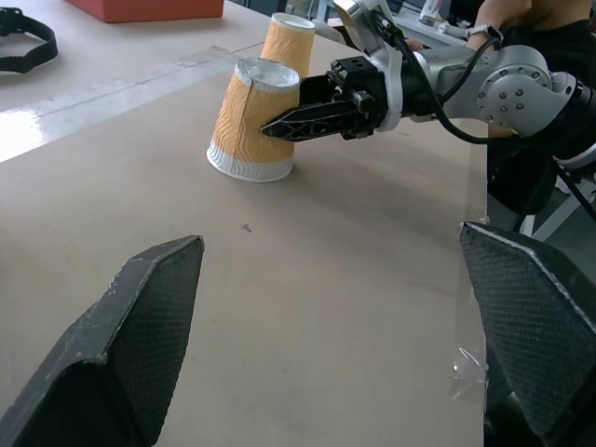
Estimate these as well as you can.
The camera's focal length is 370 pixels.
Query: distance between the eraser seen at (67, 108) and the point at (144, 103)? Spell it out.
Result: not in this picture
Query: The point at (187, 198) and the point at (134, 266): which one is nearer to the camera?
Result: the point at (134, 266)
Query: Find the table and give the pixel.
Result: (307, 270)
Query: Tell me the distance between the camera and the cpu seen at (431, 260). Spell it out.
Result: not in frame
